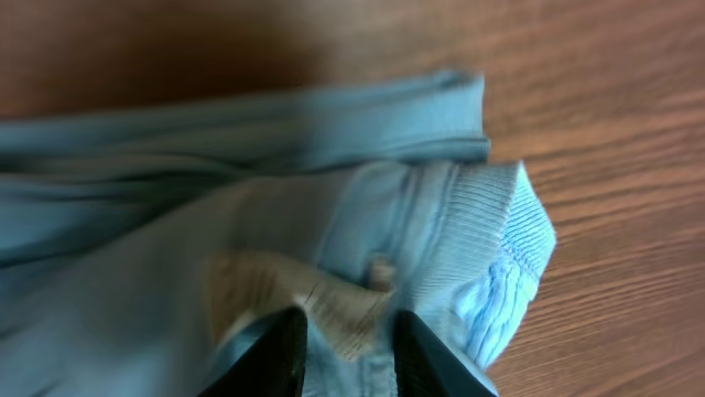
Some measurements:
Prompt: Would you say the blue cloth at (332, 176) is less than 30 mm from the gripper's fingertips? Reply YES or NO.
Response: NO

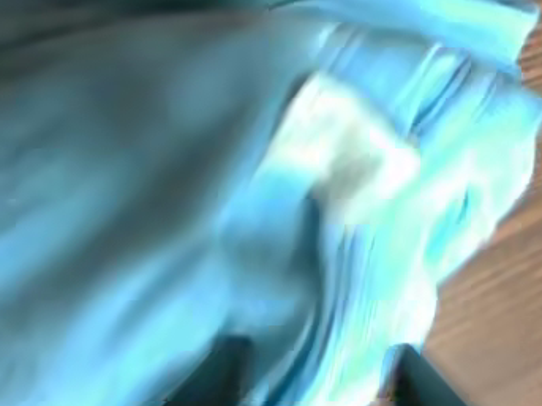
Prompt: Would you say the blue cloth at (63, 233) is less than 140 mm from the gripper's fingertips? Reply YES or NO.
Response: YES

